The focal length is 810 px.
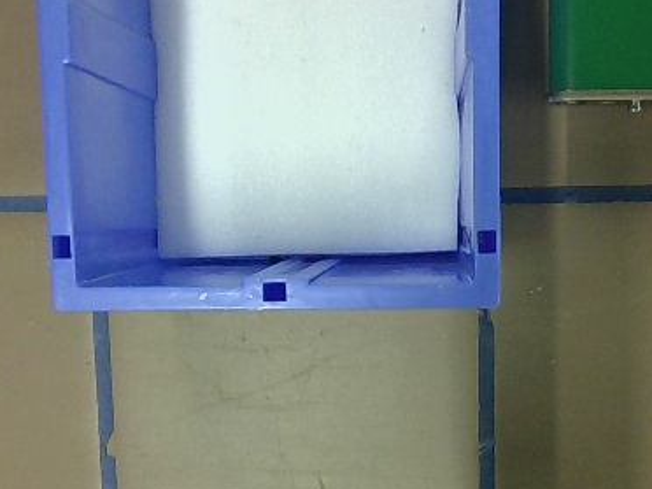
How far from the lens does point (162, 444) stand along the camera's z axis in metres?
0.520

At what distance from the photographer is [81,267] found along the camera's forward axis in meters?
0.377

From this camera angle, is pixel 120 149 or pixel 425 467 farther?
pixel 425 467

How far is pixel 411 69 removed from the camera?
452 mm

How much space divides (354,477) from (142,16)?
296 mm

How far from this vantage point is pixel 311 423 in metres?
0.506

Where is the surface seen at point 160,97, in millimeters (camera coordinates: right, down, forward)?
(-91, -81, 468)

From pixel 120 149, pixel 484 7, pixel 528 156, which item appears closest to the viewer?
pixel 484 7

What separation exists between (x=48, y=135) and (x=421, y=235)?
0.196 m

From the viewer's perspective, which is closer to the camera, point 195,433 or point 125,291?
point 125,291

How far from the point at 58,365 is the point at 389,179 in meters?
0.243

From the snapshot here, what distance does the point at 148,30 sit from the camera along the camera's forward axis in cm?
46.4

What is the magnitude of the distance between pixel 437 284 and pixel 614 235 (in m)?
0.176

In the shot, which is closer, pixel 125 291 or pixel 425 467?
pixel 125 291

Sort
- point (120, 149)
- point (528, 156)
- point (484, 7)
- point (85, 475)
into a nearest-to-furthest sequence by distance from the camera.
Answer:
point (484, 7), point (120, 149), point (528, 156), point (85, 475)

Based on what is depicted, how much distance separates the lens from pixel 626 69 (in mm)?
396

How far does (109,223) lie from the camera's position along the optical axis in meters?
0.410

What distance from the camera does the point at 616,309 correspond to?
47.6 cm

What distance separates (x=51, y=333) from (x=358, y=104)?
24.2 centimetres

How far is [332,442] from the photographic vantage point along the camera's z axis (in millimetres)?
505

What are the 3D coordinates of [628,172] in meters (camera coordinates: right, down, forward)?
(0.179, -0.043, 0.471)

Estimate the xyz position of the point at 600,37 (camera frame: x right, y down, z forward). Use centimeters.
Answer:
(13.5, -10.2, 39.7)

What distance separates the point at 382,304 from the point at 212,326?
18.6 cm
